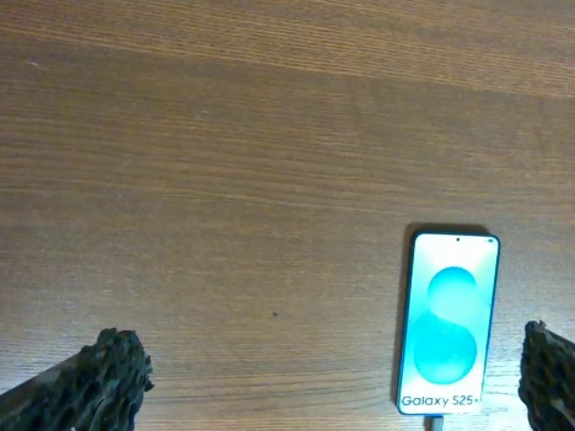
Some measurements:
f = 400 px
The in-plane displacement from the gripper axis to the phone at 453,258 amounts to 9.6 cm to the right and 10.6 cm down.
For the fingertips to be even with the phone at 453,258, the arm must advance 20.5 cm.
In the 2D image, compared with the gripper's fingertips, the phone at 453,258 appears higher.
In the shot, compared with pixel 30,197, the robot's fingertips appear lower.
